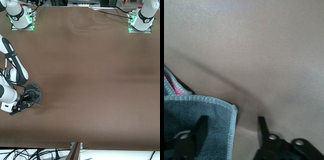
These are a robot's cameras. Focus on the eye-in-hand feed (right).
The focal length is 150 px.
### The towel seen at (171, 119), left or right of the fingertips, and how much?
55 mm to the left

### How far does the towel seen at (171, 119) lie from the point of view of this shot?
about 131 mm

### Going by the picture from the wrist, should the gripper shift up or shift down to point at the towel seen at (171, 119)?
up

